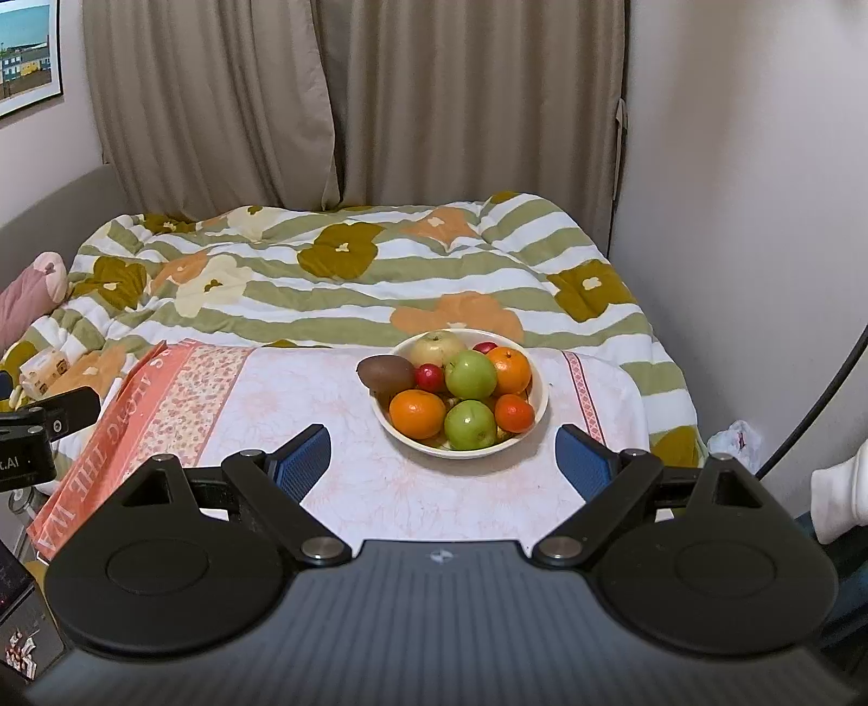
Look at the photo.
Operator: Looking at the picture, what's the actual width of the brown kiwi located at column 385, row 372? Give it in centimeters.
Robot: I'd put it at 5.5 centimeters.
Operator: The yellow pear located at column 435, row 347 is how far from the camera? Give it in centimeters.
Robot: 45.0 centimeters, roughly.
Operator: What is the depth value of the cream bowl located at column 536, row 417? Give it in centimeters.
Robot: It's 41.0 centimeters away.
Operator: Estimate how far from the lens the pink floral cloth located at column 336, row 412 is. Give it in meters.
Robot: I'd estimate 0.460 meters.
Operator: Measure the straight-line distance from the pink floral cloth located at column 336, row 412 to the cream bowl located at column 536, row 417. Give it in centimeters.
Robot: Somewhere around 22.9 centimeters.
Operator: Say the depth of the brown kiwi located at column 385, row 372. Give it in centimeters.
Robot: It's 42.4 centimeters away.
